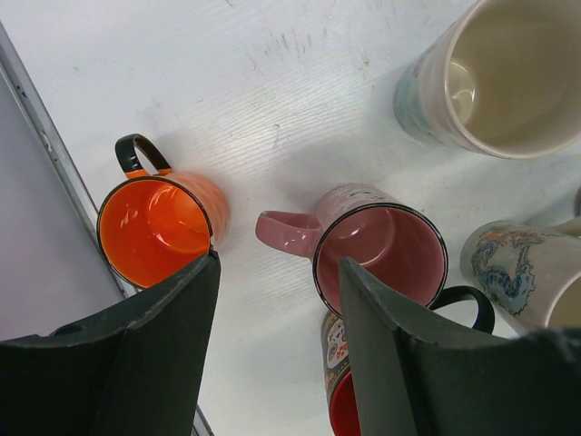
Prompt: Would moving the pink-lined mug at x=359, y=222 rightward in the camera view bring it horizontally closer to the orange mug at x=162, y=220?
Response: no

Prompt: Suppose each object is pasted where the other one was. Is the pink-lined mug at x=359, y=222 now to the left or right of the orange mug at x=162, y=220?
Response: left

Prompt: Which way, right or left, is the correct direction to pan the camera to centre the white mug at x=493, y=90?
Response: right

